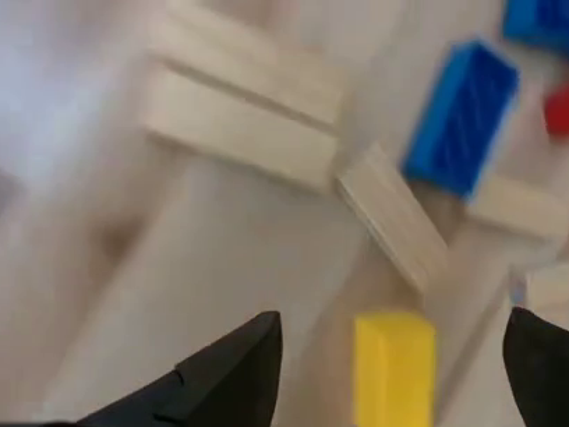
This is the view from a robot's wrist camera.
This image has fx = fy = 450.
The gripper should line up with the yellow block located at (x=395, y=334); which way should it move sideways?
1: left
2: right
2

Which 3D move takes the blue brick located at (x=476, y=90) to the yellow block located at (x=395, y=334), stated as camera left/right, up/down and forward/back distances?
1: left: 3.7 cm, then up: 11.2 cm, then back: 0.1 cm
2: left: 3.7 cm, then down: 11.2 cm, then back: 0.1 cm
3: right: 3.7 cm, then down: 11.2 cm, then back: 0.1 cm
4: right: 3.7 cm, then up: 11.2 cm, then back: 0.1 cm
2

